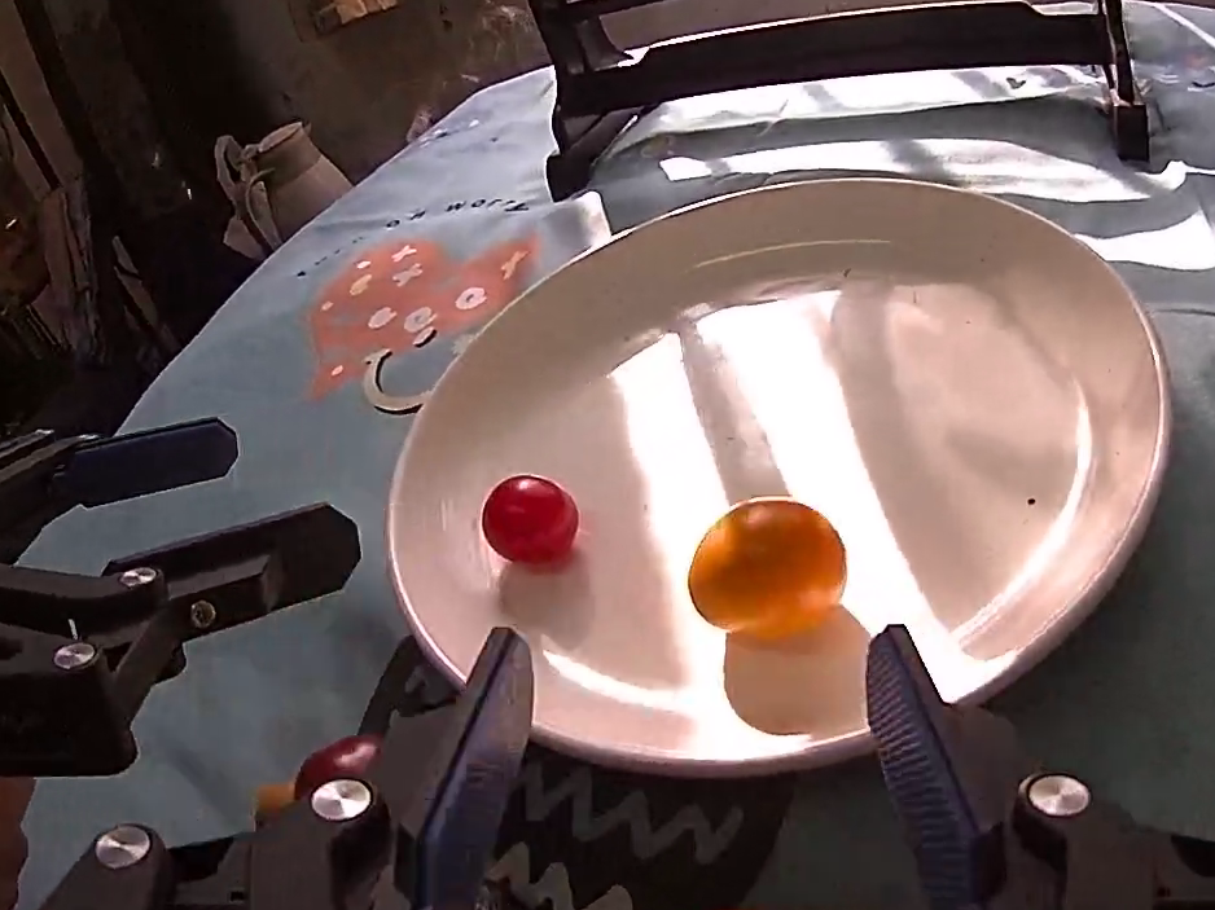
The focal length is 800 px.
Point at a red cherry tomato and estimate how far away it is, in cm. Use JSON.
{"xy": [529, 519], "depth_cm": 24.3}
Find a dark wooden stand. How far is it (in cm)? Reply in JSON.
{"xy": [820, 27], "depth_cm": 43.4}
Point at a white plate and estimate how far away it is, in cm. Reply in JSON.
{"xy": [1040, 325], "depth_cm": 26.3}
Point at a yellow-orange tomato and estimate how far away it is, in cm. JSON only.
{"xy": [768, 571], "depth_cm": 19.0}
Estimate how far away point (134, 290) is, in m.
1.632
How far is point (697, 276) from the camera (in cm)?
34.0
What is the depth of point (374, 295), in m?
0.438
